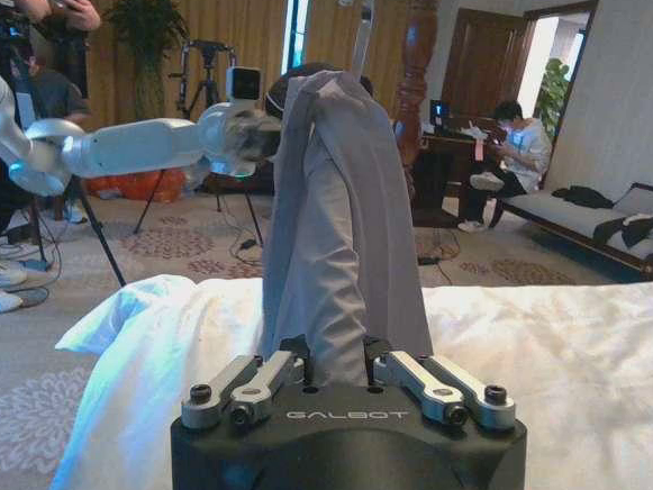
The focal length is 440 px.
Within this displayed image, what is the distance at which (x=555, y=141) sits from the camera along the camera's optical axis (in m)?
4.446

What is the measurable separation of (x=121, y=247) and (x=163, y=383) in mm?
2282

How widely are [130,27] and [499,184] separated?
361.7 cm

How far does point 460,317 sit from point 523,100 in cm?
499.6

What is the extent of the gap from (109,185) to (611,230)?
377.2cm

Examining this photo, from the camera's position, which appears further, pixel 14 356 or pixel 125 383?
pixel 14 356

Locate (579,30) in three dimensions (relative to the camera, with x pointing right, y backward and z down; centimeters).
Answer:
(245.0, -433.1, -208.0)

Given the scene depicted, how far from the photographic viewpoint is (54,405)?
1.355 metres

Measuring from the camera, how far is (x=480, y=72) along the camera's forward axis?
4894 mm

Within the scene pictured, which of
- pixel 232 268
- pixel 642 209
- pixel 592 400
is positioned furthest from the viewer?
pixel 642 209

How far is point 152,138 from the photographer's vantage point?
24.88 inches

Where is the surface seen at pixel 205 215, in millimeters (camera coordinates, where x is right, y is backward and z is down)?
(-965, -3465, -236)

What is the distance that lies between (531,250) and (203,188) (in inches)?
116.17

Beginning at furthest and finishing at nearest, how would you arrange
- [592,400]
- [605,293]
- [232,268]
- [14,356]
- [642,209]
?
[642,209] → [232,268] → [14,356] → [605,293] → [592,400]

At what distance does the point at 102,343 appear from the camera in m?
0.779

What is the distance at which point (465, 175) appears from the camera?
4005 mm

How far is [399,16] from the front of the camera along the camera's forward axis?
5235 mm

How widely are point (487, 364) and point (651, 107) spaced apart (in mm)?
3828

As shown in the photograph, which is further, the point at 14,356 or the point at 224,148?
the point at 14,356

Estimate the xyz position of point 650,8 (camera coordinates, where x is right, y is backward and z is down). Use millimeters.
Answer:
(2572, -3586, -1884)

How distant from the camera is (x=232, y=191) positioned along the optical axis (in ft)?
13.659

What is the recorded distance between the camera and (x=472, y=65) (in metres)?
4.854

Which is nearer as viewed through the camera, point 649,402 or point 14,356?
point 649,402
